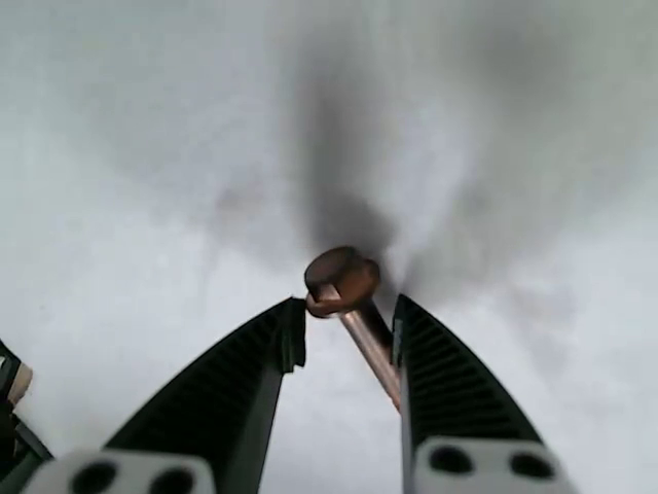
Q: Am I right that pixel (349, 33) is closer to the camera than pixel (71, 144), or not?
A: Yes
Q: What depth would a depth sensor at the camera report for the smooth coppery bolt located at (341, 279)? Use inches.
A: 5 inches
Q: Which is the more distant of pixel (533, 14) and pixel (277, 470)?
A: Pixel (277, 470)
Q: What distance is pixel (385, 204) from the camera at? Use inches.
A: 5 inches
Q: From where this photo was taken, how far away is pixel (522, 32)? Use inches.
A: 4 inches
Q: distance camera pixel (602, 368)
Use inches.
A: 5 inches
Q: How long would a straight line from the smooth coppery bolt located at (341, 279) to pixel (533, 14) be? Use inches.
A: 3 inches
